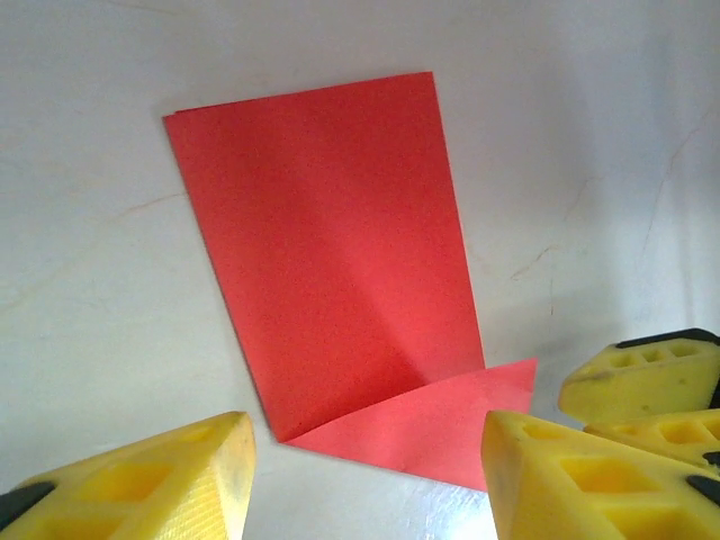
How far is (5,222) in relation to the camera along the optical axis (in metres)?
0.094

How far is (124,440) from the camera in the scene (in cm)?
11.2

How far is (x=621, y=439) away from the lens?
144 millimetres

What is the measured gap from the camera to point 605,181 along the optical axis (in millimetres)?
265

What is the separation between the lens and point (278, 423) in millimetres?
139

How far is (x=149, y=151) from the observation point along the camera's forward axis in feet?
0.361

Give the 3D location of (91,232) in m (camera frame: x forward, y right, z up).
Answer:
(0.104, -0.064, 0.009)

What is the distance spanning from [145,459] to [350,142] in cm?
10.9

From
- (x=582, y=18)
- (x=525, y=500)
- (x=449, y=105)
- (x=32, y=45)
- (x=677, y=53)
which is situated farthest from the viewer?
(x=677, y=53)

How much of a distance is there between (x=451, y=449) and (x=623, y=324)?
180 millimetres

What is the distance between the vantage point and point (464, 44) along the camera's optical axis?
177mm

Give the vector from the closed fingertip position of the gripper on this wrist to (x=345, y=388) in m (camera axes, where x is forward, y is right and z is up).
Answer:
(0.061, -0.007, -0.007)

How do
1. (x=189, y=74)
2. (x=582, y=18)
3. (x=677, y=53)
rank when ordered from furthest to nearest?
(x=677, y=53), (x=582, y=18), (x=189, y=74)

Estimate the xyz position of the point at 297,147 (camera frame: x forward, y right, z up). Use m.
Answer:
(0.135, -0.019, 0.037)

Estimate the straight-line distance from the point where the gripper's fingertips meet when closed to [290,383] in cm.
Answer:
5.2

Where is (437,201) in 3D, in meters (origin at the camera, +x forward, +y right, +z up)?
(0.174, 0.030, 0.027)

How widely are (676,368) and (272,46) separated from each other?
0.623 feet

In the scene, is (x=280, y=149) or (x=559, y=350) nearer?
(x=280, y=149)

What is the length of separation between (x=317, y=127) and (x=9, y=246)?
8.6 centimetres

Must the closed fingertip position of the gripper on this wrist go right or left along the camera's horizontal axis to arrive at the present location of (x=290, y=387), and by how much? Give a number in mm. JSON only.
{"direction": "left", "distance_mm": 24}

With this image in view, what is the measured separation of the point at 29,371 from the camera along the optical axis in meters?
0.099

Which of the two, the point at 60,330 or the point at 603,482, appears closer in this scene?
the point at 603,482

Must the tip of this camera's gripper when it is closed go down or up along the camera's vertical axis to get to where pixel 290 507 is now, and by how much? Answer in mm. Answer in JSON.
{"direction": "down", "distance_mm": 44}

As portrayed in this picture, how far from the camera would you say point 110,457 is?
72mm

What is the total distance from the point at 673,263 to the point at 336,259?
330 mm

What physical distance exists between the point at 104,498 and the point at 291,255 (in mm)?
84

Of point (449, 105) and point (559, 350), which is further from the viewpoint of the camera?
point (559, 350)
